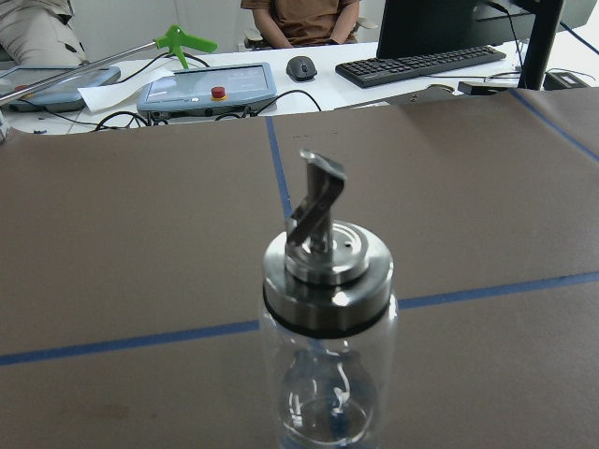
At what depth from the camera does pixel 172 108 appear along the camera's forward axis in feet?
2.923

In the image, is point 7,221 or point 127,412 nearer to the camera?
point 127,412

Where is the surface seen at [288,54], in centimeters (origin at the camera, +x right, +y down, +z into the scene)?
(-3.3, -47.4, 121.7)

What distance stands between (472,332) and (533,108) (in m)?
0.472

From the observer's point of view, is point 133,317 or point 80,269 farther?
point 80,269

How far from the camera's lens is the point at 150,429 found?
0.936ft

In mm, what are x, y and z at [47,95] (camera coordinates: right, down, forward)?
(-555, -279, 947)

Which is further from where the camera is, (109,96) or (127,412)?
(109,96)

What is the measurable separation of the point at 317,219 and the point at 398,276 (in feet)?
0.840

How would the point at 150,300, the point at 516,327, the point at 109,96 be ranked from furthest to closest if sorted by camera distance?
the point at 109,96 > the point at 150,300 > the point at 516,327

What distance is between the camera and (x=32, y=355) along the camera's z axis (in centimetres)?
33.2

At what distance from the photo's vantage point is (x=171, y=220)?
46.6cm

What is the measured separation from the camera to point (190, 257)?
41.8cm

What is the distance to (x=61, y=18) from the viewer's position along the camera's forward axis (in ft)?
4.553

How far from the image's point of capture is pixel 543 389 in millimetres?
303

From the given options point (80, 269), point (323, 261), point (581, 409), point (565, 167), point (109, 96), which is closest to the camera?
point (323, 261)

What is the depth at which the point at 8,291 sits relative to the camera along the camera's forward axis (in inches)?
15.27

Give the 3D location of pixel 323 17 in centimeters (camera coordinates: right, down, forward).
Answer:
(9.8, -88.3, 185.5)

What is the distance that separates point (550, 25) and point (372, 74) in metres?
0.399

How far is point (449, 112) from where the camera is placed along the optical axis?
0.665 metres

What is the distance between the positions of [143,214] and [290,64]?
0.743m

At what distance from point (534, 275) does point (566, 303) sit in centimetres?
3.6

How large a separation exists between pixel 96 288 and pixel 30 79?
906 mm
